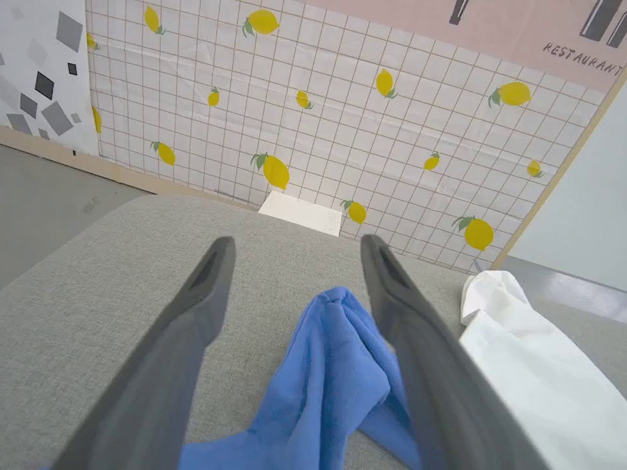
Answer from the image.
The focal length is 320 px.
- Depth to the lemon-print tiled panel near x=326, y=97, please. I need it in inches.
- 30.2 inches.
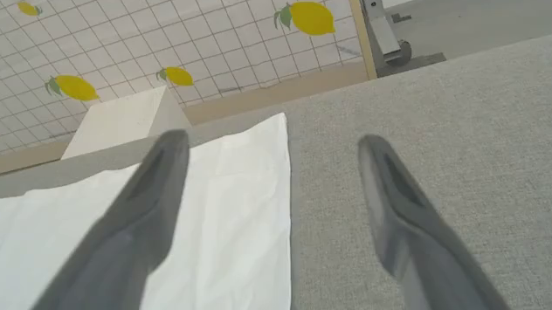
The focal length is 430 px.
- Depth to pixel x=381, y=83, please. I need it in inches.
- 16.0 inches.
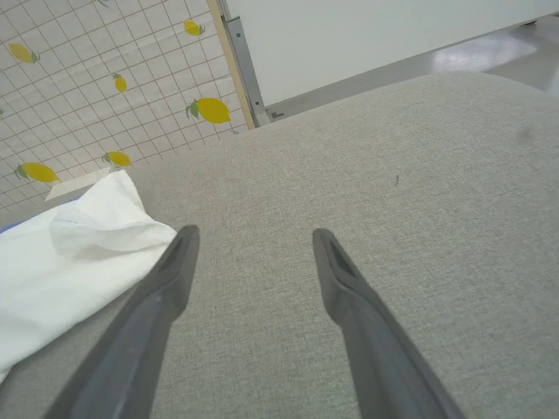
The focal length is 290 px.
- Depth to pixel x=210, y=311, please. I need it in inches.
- 7.4 inches.
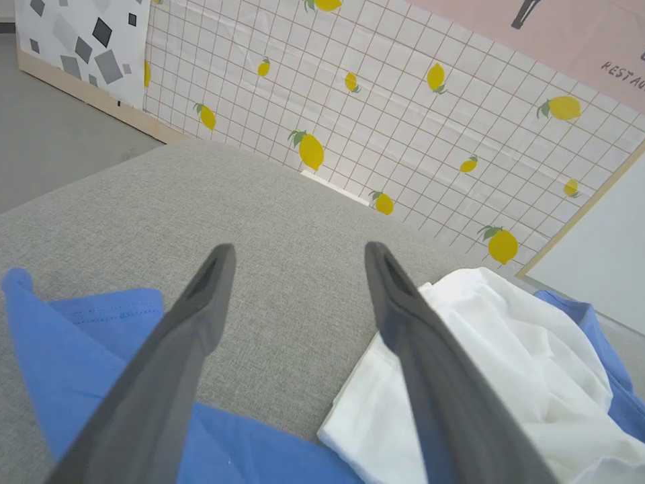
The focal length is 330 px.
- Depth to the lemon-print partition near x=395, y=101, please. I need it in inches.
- 32.0 inches.
